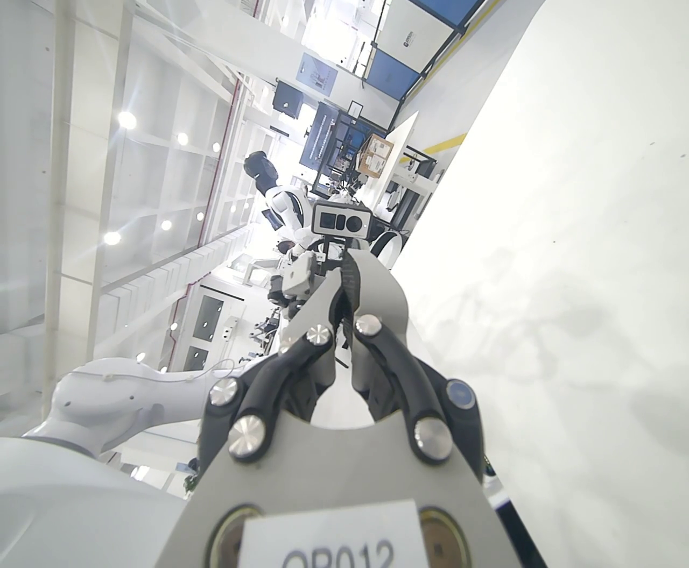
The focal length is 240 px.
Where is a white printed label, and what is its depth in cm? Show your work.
Pixel: (381, 535)
Edges: (243, 534), (421, 534)
Apparent size = 421 - 243 = 178 px
Actual size ~ 3.3 cm
Depth = focal length * actual size / apparent size = 240 * 3.3 / 178 = 4.4 cm
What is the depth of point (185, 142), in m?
3.948
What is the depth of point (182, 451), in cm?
340.9
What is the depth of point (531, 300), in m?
0.232
